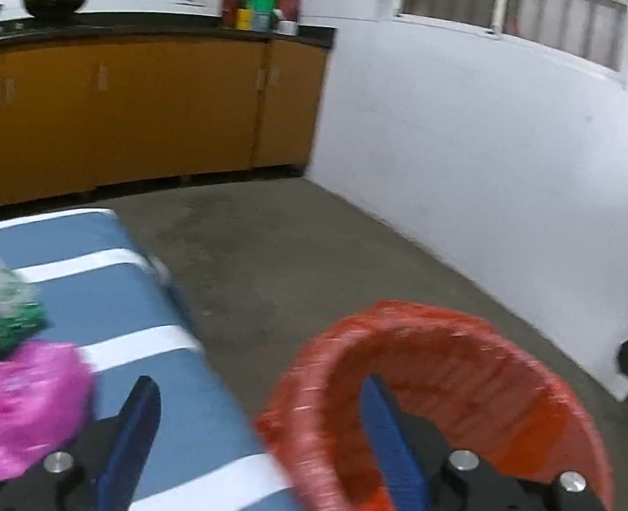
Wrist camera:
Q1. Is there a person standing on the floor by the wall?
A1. No, nobody is standing there.

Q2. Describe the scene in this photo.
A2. A gripper's dark fingers reach in over a blue and white striped surface with a crumpled pink item and a green one on it, next to a red-lined bin. Behind them is a bare grey floor, a white wall with a barred window, and brown cabinets under a dark countertop with a few items on it.

Q3. Tell me which of the surface at (167, 227) and the pink wad @ (32, 401) is more distant from the lens. Return JSON.
A3. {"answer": "surface at (167, 227)"}

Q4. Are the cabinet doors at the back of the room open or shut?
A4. Shut

